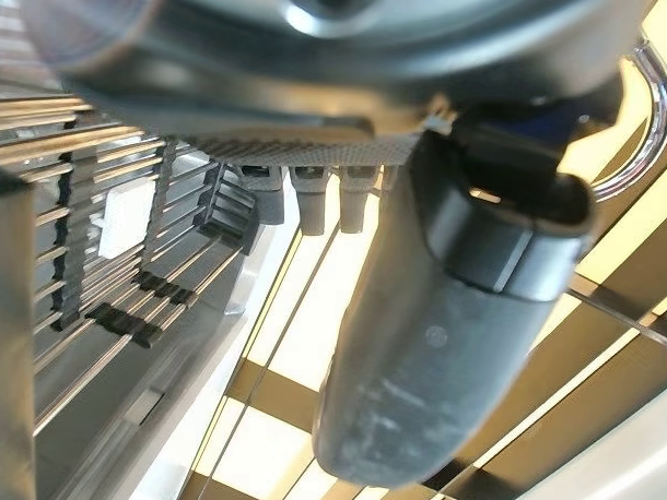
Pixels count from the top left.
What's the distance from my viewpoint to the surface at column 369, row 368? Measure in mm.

63

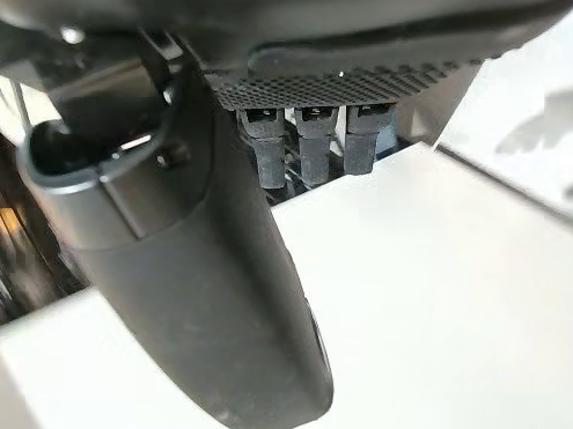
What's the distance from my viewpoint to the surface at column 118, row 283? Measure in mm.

60

